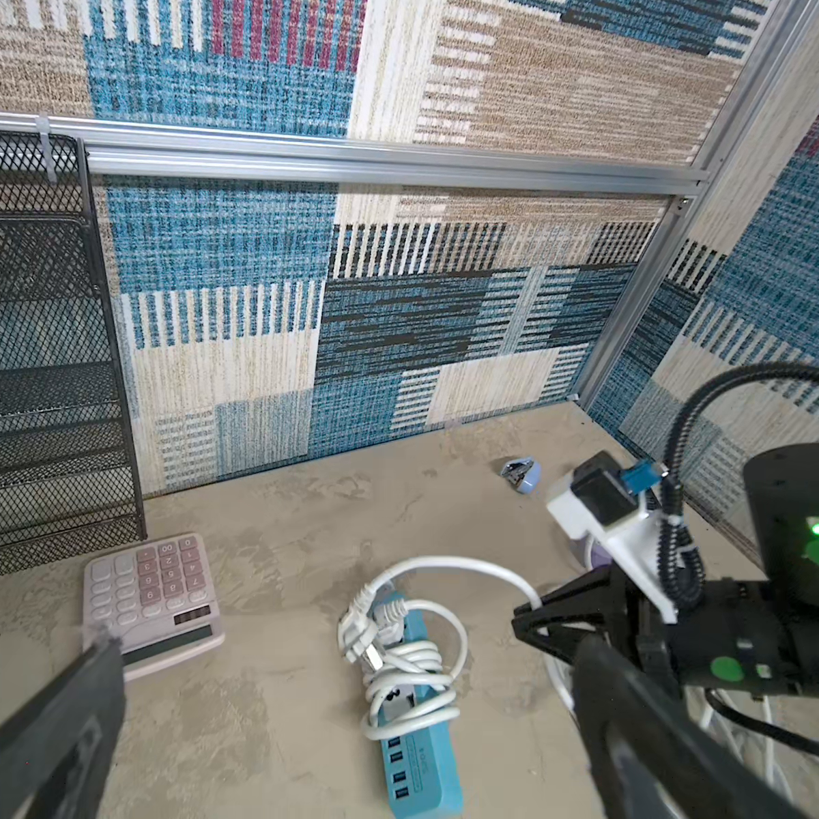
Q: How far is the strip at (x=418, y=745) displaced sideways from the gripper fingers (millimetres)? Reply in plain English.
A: The off-center distance of the strip at (x=418, y=745) from the gripper centerline is 53 mm right.
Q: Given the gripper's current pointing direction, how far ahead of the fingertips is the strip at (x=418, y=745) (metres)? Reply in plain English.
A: Moving straight along its axis, the tool tip reaches the level of the strip at (x=418, y=745) after 0.143 m.
